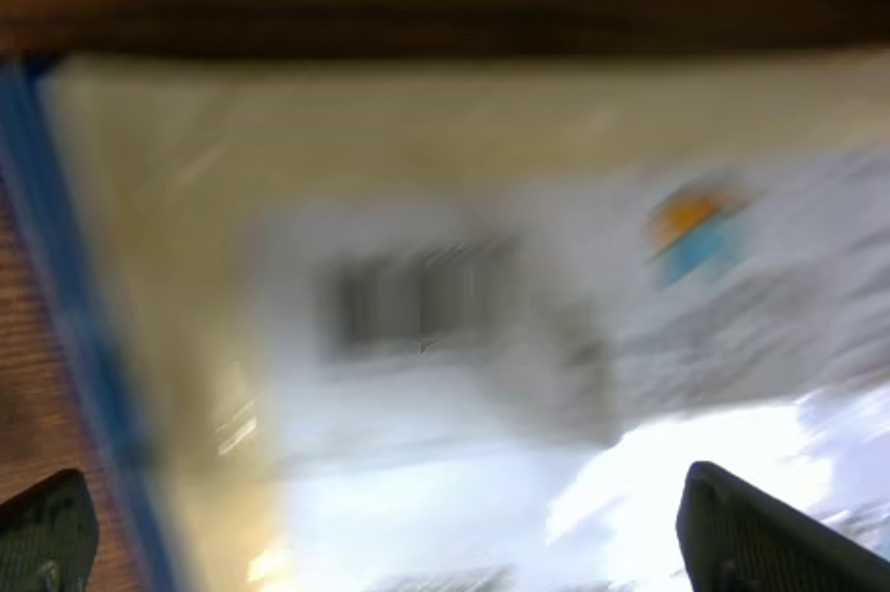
I want to know how far the barcode seen at (417,301) is from the camera. In cm, please. A rough figure will do.

12 centimeters

Does the ray from the fingers go within 3.3 centimeters of the barcode seen at (417,301)?

yes

